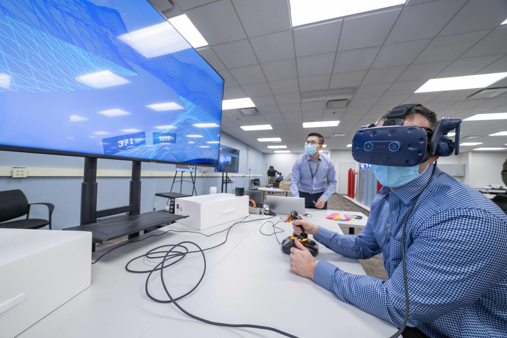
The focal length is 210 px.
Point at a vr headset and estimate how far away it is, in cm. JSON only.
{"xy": [403, 141], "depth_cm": 50.5}
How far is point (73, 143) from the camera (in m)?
0.543
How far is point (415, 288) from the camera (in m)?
0.423
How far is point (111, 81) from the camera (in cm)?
61.7
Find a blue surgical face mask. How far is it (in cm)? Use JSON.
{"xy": [395, 174], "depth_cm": 56.7}
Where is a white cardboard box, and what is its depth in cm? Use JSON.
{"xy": [211, 209], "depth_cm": 87.6}
